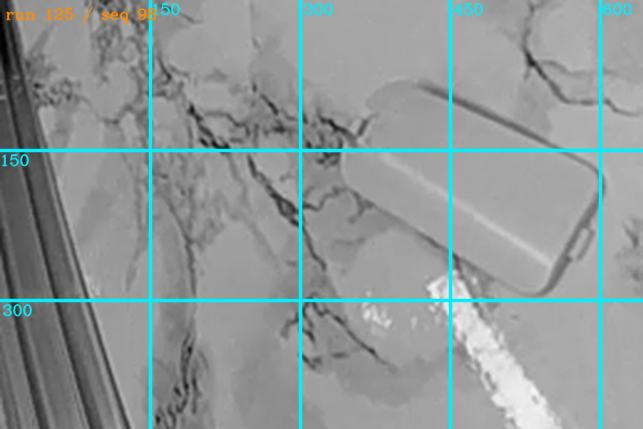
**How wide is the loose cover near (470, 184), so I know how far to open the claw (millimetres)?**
To fit around the loose cover near (470, 184), the fingers should spread 29 millimetres.

